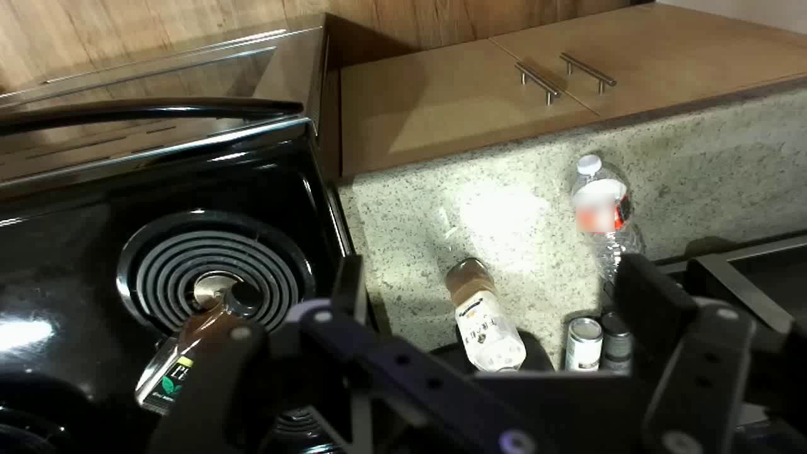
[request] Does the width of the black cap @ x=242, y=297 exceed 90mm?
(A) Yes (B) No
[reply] (B) No
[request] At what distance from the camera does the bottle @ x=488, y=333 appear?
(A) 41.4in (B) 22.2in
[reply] (B) 22.2in
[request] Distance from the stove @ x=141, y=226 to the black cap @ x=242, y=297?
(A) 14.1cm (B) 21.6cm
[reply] (A) 14.1cm
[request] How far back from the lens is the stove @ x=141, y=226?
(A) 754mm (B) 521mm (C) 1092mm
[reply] (B) 521mm
